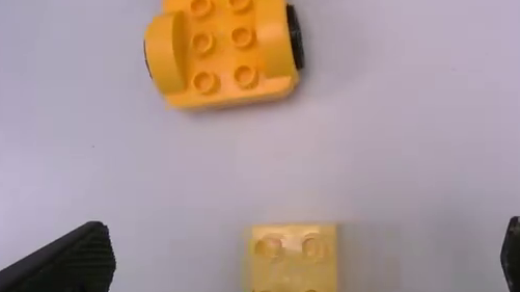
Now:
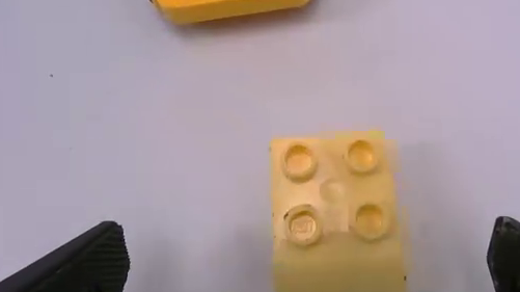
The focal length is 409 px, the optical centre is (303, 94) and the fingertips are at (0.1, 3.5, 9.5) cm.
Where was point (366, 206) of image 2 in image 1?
[311, 290]
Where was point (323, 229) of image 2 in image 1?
out of view
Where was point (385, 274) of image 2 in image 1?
out of view
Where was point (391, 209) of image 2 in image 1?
out of view
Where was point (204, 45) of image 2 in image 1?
[208, 121]
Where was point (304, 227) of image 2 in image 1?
out of view
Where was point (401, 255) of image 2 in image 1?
out of view
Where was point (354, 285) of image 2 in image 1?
out of view
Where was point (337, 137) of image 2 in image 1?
[296, 234]
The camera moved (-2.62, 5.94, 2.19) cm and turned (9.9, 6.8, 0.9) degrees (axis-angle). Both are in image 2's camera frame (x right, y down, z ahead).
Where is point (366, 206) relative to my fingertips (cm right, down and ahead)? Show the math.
Same point in image 1: (311, 290)
Lens distortion: small
Without the rotation = (311, 290) rotated by (-9.9, -6.8, -0.9) degrees = (264, 387)
Parallax in y = 387 − 206 = 181 px
Pixels from centre = 387 − 94 = 293 px
Depth = (focal length × move down − pixels from centre × move ahead) / parallax = (409 × 5.94 − 293 × 2.19) / 181 = (2429.46 − 641.67) / 181 = 1787.79 / 181 = 9.9 cm
Right of the camera = (x − centre x) × depth / focal length = (366 − 303) × 9.9 / 409 = 1.5 cm
Down from the camera = (y − centre y) × depth / focal length = (206 − 94) × 9.9 / 409 = 2.7 cm
From the fingertips = (right, down, depth) − fingertips = (1.5, 2.7, 9.9) − (0.1, 3.5, 9.5) = (1.4, -0.8, 0.4) cm
Would closing now pinch that exact spot? maybe
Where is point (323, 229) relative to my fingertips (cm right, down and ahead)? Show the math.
Same point in image 1: out of view, so can't triangulate
Depth ≈ 9.6 cm
Right of the camera = (x − centre x) × depth / focal length = (323 − 303) × 9.6 / 409 = 0.5 cm
Down from the camera = (y − centre y) × depth / focal length = (229 − 94) × 9.6 / 409 = 3.2 cm
From the fingertips = (right, down, depth) − fingertips = (0.5, 3.2, 9.6) − (0.1, 3.5, 9.5) = (0.4, -0.3, 0.1) cm
Would closing now pinch that exact spot? yes
